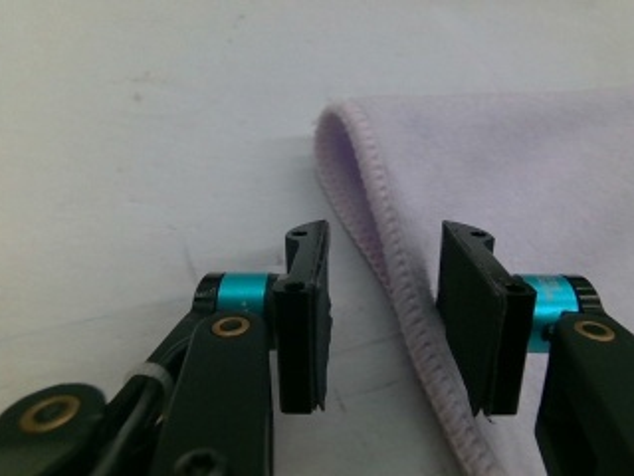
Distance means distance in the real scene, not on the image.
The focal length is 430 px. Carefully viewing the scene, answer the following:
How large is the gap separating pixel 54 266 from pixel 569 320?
0.109 m

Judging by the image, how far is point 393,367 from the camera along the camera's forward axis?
106 millimetres

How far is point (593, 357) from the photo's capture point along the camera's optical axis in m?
0.061

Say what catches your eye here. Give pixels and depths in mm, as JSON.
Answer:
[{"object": "stitched hem", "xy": [399, 288], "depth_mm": 97}]

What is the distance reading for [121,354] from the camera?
0.097 meters

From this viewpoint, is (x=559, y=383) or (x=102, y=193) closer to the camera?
(x=559, y=383)

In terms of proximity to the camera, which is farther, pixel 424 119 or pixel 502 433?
pixel 424 119

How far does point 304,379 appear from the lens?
73mm

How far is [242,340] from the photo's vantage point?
6.7 centimetres

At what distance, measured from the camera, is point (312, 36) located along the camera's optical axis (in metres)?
0.177

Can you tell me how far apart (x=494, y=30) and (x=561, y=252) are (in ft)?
0.460

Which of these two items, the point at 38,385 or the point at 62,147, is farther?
the point at 62,147

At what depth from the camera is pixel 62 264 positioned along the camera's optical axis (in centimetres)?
10.5

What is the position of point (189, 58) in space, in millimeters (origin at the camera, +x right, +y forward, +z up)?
(-45, 154, 63)

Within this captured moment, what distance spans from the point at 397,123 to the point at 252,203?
0.050 m

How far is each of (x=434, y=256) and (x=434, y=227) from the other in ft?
0.040

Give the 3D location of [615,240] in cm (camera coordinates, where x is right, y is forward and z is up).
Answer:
(10.9, 15.0, -0.1)

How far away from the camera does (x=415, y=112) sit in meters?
0.139
